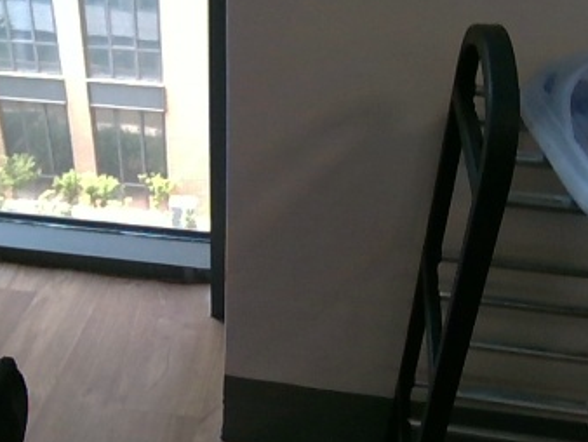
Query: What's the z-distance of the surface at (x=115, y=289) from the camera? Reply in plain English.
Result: Approximately 43.3 inches.
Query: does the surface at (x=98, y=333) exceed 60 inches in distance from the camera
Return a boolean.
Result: false
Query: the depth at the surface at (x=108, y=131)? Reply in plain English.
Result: The surface at (x=108, y=131) sits about 42.9 inches away.
